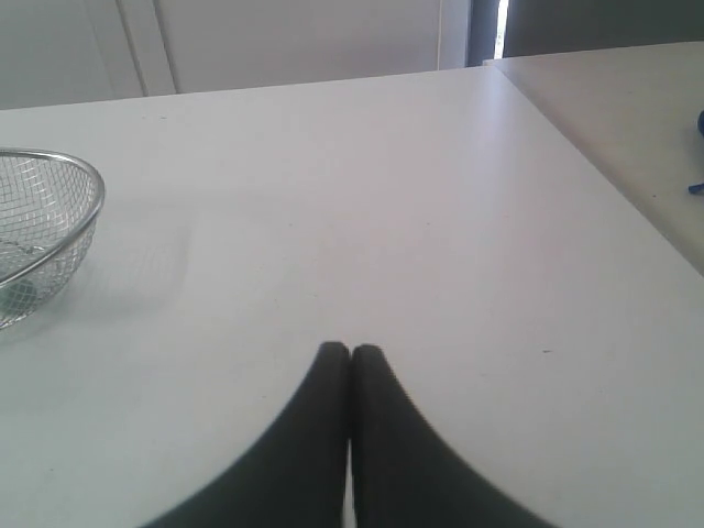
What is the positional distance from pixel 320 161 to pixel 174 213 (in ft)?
0.484

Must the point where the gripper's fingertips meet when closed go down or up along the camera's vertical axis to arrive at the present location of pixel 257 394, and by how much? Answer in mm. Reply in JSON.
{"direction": "down", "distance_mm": 56}

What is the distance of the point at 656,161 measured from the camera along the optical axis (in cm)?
49.1

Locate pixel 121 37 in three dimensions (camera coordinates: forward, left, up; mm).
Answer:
(937, 392, 345)

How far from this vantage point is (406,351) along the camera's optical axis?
0.325 m

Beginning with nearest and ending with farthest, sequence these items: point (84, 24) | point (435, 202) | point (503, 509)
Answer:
point (503, 509) < point (435, 202) < point (84, 24)

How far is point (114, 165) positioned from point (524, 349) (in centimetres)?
43.7

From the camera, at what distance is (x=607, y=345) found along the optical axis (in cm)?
31.6

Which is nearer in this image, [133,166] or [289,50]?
[133,166]

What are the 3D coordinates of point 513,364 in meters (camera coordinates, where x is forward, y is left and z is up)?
(0.311, -0.093, -0.071)

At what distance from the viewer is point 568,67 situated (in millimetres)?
694

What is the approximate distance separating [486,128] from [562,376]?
0.323 m

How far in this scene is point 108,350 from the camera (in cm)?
34.5

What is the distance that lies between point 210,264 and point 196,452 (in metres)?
0.158

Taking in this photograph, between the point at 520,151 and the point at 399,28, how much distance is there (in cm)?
53.8

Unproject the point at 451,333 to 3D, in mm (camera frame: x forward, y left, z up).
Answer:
(333, -62, -58)

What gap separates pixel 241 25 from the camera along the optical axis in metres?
0.946

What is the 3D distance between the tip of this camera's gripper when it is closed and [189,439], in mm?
201

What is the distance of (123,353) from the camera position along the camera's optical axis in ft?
1.123

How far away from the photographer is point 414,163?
0.512m

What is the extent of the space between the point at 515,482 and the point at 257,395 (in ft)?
0.464

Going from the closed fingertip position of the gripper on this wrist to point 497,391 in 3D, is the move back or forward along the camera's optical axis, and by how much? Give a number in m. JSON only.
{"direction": "forward", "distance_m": 0.177}

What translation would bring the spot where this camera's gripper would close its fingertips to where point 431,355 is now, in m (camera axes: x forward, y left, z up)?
(0.200, -0.048, -0.037)

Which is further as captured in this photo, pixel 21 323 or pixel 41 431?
pixel 21 323

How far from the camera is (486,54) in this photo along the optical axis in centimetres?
93.9

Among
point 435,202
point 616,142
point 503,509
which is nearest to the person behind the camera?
point 503,509

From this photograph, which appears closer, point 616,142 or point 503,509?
point 503,509
